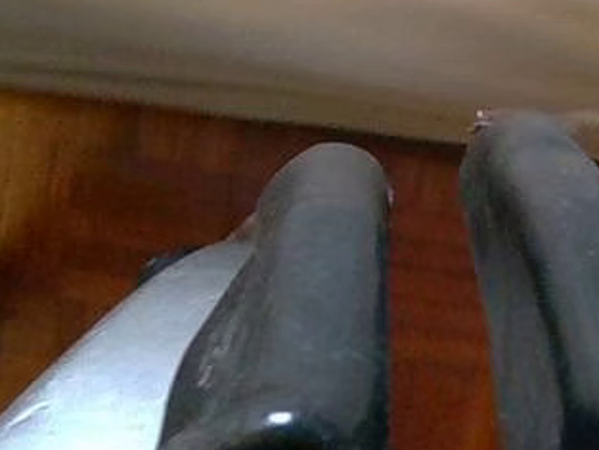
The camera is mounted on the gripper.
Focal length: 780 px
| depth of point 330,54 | 24.7 cm |
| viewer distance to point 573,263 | 6.3 cm |
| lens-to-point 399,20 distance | 22.8 cm |
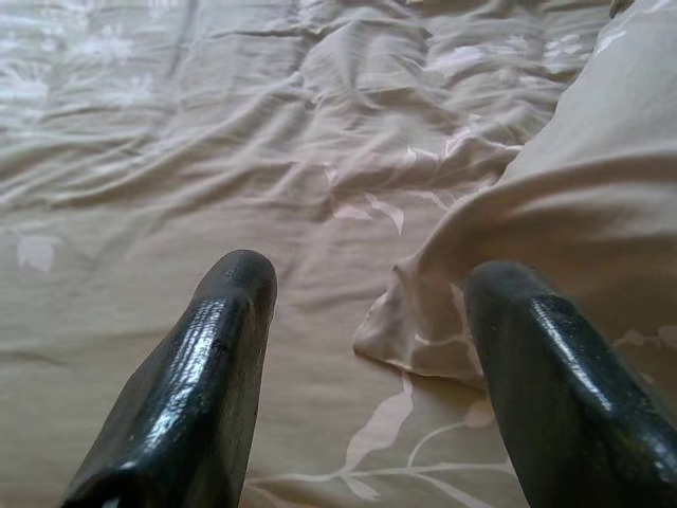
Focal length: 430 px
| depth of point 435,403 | 27.0 cm |
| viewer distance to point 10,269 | 33.3 cm |
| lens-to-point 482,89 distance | 46.5 cm |
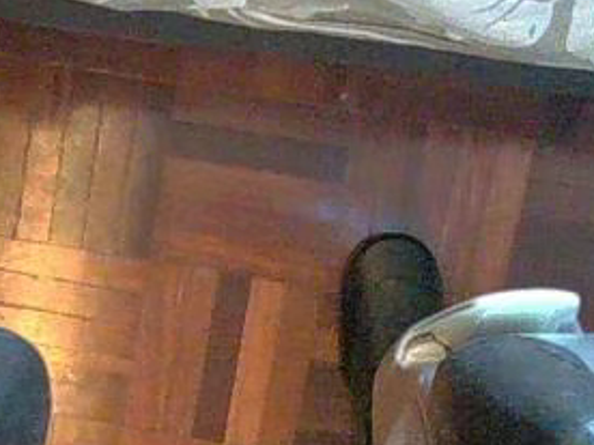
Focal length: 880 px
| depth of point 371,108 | 64.0 cm |
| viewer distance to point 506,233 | 65.1 cm |
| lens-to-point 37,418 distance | 9.2 cm |
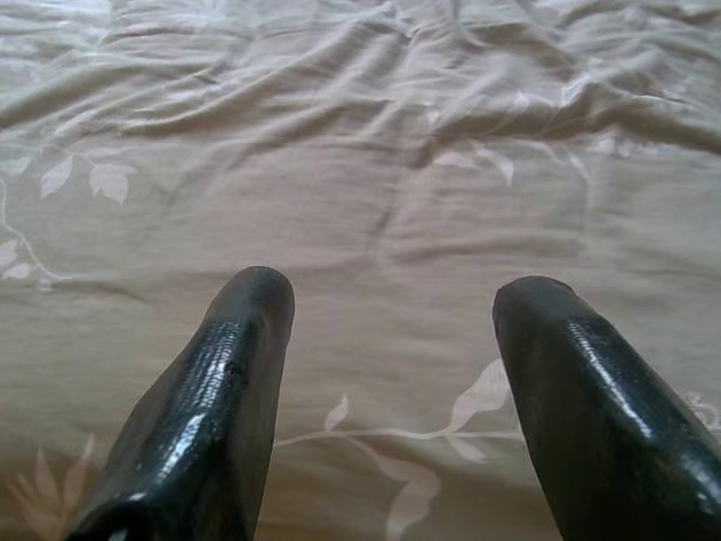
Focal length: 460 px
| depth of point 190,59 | 40.5 cm |
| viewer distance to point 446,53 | 41.0 cm |
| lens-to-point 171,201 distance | 32.7 cm |
